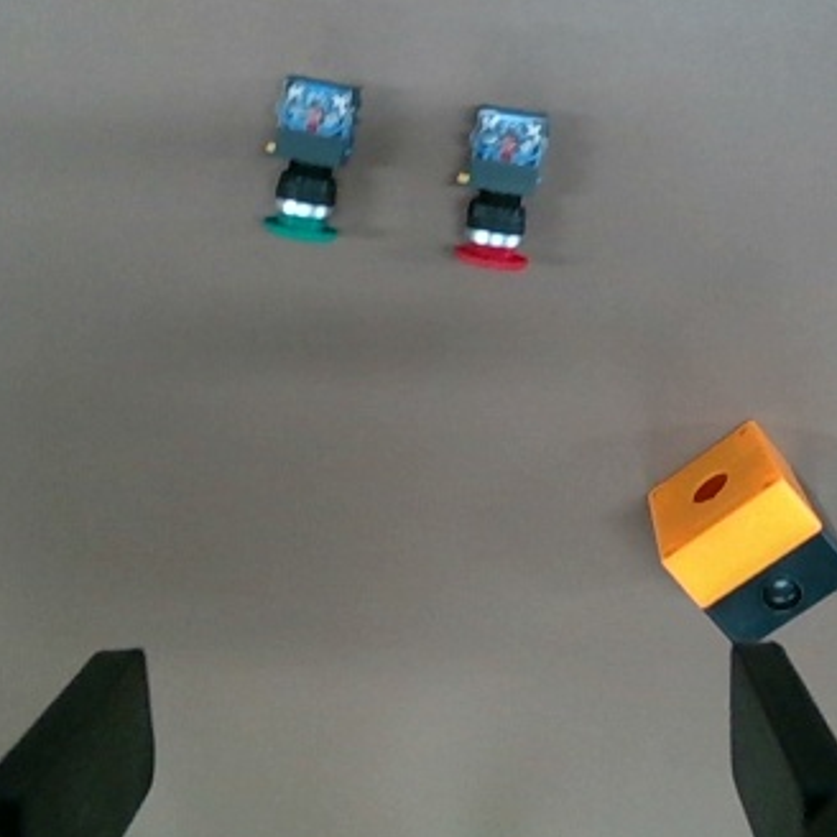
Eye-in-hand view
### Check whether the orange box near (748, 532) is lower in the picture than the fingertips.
no

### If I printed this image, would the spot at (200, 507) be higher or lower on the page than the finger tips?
higher

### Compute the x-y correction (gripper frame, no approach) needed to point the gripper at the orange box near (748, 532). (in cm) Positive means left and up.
(-12.9, -8.5)

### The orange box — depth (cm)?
47.1

